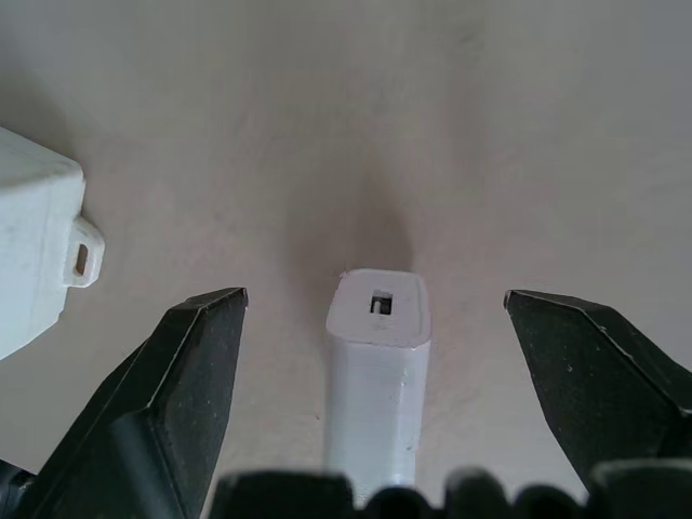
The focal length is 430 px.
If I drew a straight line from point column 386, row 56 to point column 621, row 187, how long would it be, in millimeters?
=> Close to 65 millimeters.
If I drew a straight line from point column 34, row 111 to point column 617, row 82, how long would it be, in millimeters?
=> Close to 147 millimeters.
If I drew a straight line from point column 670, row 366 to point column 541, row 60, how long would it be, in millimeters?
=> Close to 69 millimeters.
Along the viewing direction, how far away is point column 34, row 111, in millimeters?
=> Point column 34, row 111 sits about 114 millimeters away.
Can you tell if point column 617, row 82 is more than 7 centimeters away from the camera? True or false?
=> true
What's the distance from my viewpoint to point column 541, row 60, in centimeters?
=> Maybe 9.5 centimeters.
